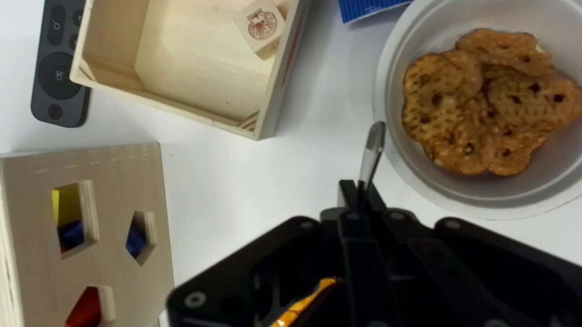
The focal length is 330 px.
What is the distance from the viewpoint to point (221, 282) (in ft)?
0.299

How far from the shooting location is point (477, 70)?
0.694 feet

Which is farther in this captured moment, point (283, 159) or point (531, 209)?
point (283, 159)

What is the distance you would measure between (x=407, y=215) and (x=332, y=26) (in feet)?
0.586

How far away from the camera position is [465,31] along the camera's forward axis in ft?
0.784

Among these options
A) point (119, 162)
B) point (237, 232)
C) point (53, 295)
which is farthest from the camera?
point (237, 232)

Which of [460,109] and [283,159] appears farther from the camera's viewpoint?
[283,159]

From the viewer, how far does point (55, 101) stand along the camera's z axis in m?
0.279

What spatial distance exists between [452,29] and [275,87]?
13.4 cm

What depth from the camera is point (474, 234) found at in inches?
4.52

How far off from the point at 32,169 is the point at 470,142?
10.05 inches

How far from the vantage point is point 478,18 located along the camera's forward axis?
0.755 ft

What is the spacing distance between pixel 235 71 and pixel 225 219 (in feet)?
0.403

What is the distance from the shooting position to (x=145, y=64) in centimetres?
27.2

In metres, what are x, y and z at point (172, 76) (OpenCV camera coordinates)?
(-0.098, -0.072, 0.271)

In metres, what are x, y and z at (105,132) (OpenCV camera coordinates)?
(-0.160, -0.027, 0.285)

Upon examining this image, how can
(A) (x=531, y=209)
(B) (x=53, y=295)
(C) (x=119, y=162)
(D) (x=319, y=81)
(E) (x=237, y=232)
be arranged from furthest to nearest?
(E) (x=237, y=232), (D) (x=319, y=81), (C) (x=119, y=162), (A) (x=531, y=209), (B) (x=53, y=295)

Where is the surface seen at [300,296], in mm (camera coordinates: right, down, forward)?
(3, 46, 118)

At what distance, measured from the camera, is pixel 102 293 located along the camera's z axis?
212 millimetres

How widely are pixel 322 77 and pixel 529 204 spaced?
0.163 meters

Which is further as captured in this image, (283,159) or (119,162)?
(283,159)

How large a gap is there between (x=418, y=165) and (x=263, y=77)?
134 mm

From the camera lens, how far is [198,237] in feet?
0.950
